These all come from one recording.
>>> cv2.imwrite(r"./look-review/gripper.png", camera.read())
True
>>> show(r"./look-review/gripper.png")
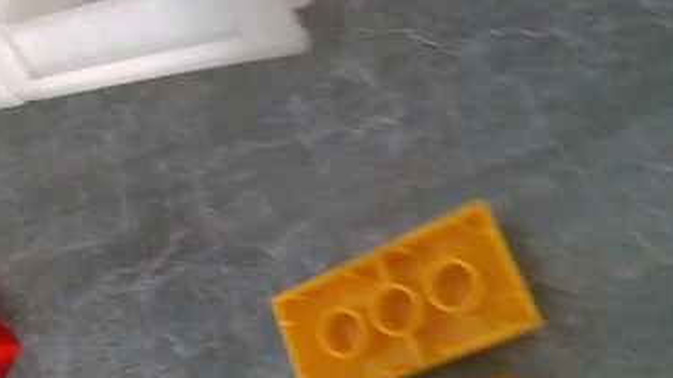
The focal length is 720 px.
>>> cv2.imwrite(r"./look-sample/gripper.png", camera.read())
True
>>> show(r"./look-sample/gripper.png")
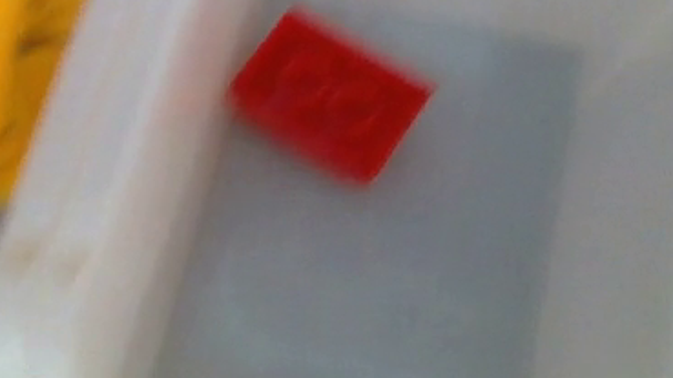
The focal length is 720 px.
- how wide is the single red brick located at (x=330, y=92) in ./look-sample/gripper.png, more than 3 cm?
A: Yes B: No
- A
